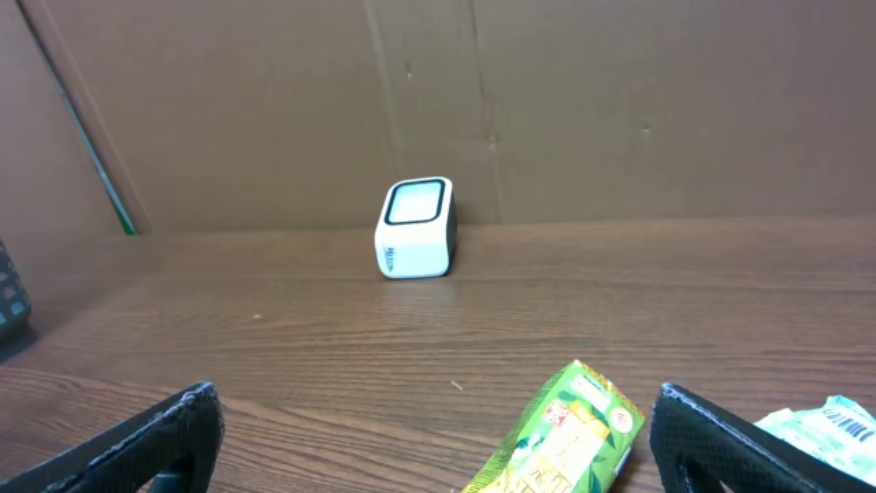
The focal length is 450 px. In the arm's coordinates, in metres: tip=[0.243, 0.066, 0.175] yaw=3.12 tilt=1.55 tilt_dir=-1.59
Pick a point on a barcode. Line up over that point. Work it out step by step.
Barcode: pixel (846, 423)
Going straight down, the gripper lands: below the image
Offset right in the image ≈ 0.206 m
Offset up in the image ≈ 0.111 m
Image right, in the arm's axes = (cos(yaw), sin(yaw)) = (cos(3.12), sin(3.12)) = (-1.000, 0.022)
Image up, in the arm's axes = (-sin(yaw), cos(yaw)) = (-0.022, -1.000)
Move = offset right × image right + offset up × image up = 0.206 × (-1.000, 0.022) + 0.111 × (-0.022, -1.000) = (-0.208, -0.106) m
Goal = tip + move = (0.243, 0.066) + (-0.208, -0.106) = (0.035, -0.040) m
Length of the move = √((-0.208)² + (-0.106)²) = 0.233 m
Lined up before moving (within 0.02 m)? 0.233 ≥ 0.02, so no
